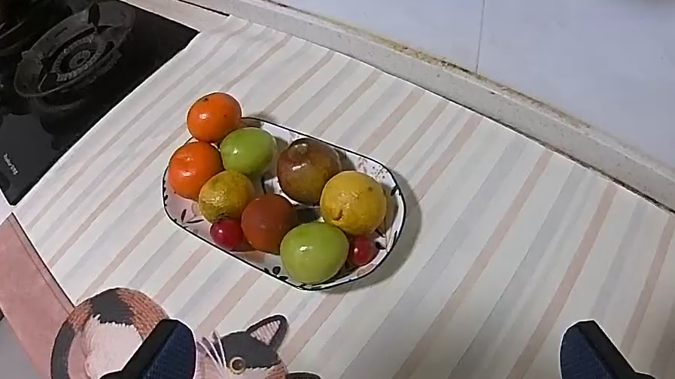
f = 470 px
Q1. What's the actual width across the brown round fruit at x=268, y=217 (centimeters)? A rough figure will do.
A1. I'd put it at 5 cm.

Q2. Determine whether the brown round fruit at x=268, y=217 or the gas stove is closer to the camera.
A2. Looks like the brown round fruit.

